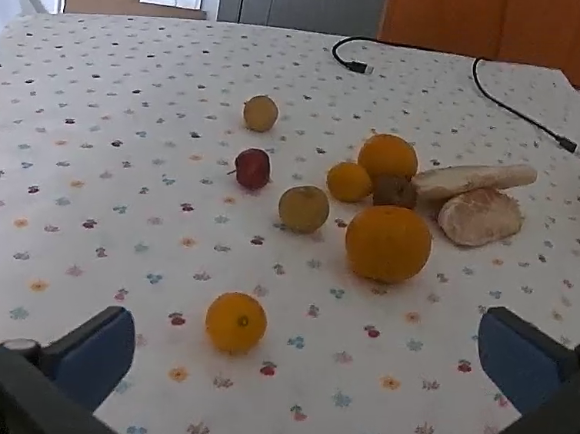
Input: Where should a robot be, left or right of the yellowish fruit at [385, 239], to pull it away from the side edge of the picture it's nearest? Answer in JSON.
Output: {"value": "left"}
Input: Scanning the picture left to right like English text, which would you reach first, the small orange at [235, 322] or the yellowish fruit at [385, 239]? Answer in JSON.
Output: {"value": "the small orange"}
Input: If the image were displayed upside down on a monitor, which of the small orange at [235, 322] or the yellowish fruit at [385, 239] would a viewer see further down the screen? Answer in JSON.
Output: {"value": "the yellowish fruit"}
